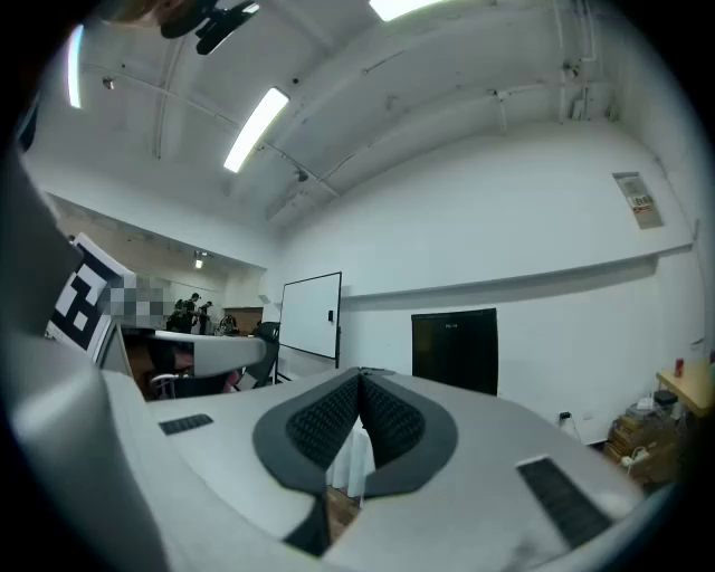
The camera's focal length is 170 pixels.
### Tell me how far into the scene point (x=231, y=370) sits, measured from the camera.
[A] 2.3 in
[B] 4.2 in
B

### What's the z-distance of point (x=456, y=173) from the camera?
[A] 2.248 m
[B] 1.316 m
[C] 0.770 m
B

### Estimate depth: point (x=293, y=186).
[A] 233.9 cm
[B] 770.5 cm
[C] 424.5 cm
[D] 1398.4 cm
A

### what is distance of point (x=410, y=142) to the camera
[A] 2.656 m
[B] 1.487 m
B

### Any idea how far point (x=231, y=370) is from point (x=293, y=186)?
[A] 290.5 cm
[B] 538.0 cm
A

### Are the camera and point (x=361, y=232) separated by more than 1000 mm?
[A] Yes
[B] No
A

